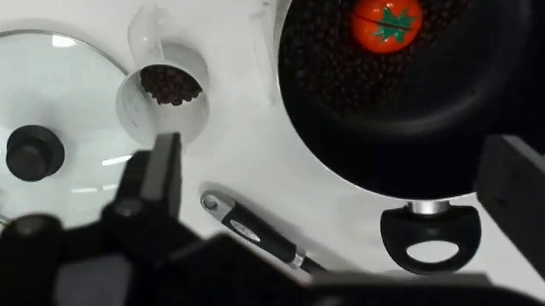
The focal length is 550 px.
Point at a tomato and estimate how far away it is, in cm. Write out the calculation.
Pixel: (386, 18)
Edges: (351, 20), (422, 20)
Apparent span = 422 - 351 = 71 px
Actual span ≈ 6.3 cm
Depth = focal length * actual span / apparent span = 550 * 6.3 / 71 = 48.8 cm
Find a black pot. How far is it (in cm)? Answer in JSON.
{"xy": [531, 120], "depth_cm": 44.3}
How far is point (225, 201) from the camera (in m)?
0.588
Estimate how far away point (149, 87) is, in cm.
54.6
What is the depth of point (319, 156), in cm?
47.0
